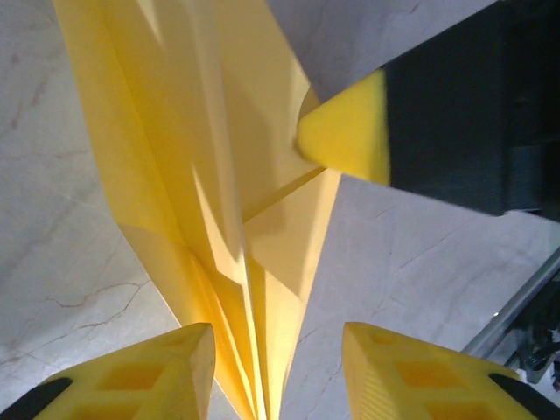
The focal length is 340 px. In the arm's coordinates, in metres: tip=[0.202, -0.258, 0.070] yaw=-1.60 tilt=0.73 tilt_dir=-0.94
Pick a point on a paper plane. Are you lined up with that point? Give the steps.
Paper plane: at (219, 175)
Where the gripper would land, going straight down: (217, 306)
Error right in the image: about -0.004 m
Error up in the image: about 0.046 m
Image right, in the arm's axes = (cos(yaw), sin(yaw)) = (cos(-1.60), sin(-1.60)) = (-0.029, -1.000)
Image up, in the arm's axes = (-sin(yaw), cos(yaw)) = (1.000, -0.029)
Move = error right * image right + error up * image up = -0.004 * (-0.029, -1.000) + 0.046 * (1.000, -0.029) = (0.046, 0.003) m
Goal = tip + move = (0.202, -0.258) + (0.046, 0.003) = (0.248, -0.255) m
Distance to move = sqrt(0.046^2 + 0.003^2) = 0.046 m
Lined up (within 0.02 m)? 0.046 >= 0.02, so no
